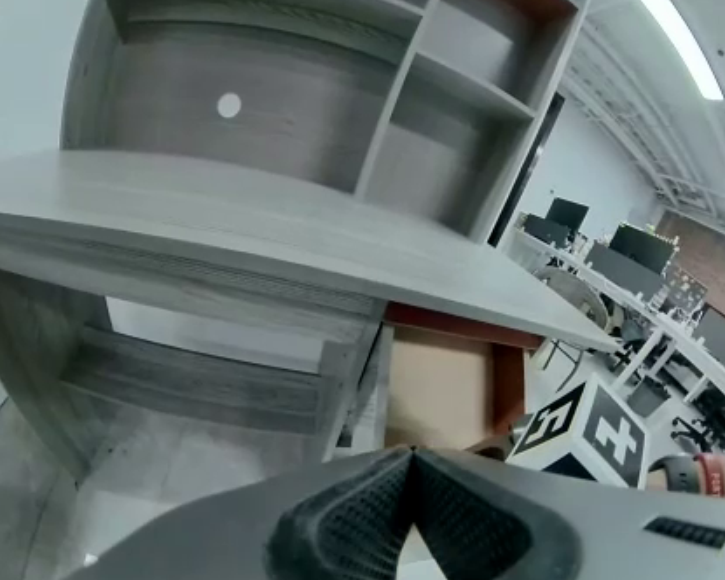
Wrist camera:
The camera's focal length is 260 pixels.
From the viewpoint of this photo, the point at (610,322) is 182.6 cm away.
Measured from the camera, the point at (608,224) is 308.5 cm away.
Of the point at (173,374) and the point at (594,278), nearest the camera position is the point at (173,374).
